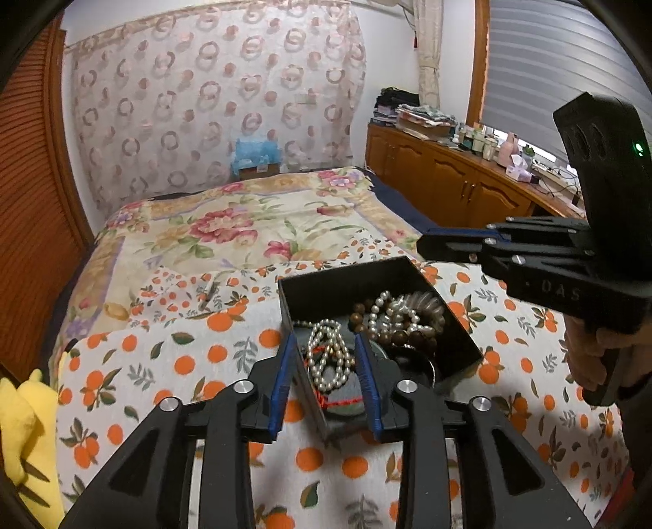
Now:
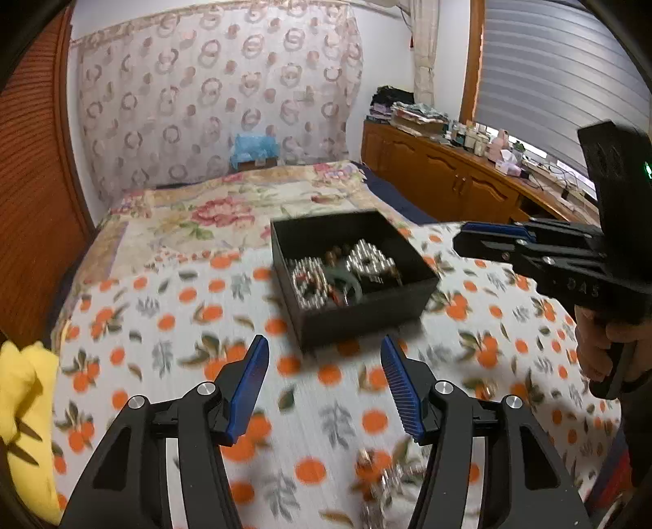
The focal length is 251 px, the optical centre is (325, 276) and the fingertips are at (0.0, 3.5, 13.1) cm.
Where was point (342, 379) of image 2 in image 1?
[369, 471]
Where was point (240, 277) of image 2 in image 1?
[244, 342]
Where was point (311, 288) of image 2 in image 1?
[331, 363]
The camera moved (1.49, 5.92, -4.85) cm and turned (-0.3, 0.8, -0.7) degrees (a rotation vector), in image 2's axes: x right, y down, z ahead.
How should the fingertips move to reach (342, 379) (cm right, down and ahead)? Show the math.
In image 1: (369, 471)
Lens distortion: too large to triangulate
Estimated depth ≈ 19.2 cm
Right of the camera ≈ 1.4 cm
Down from the camera ≈ 8.4 cm
From the fingertips = (right, down, depth) - fingertips = (1.4, 8.4, 19.2) - (0.0, 3.5, 13.1) = (1.4, 4.9, 6.1) cm
Would closing now pinch that exact spot? no
